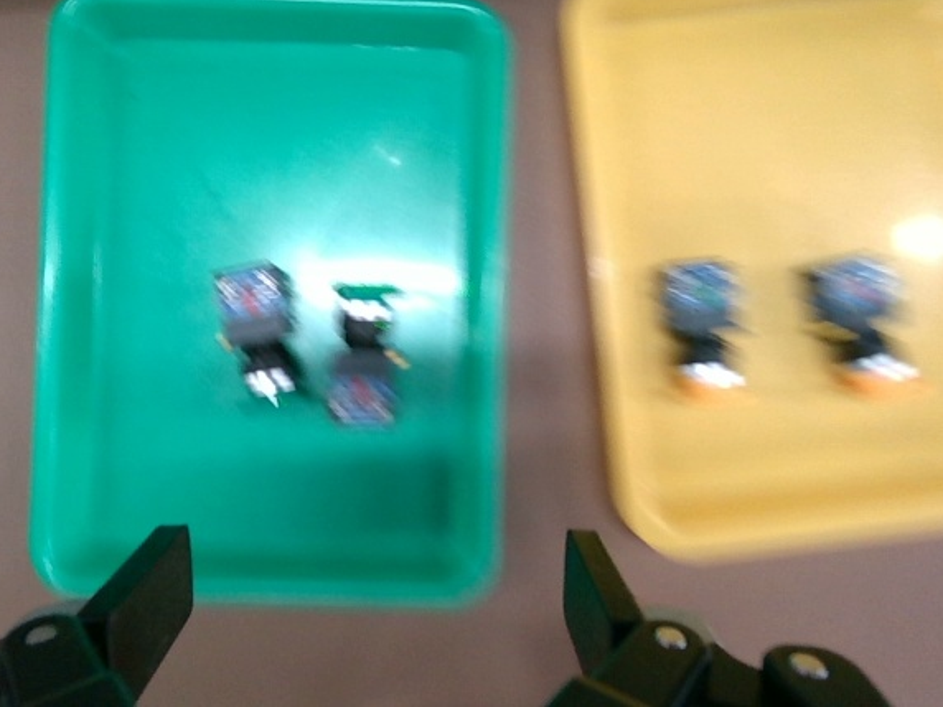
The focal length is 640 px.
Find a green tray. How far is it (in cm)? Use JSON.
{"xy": [317, 134], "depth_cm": 37.3}
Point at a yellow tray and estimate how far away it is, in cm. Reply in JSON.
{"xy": [760, 88], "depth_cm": 38.0}
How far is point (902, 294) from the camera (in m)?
0.383
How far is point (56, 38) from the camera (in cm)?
34.1
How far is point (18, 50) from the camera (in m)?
0.369
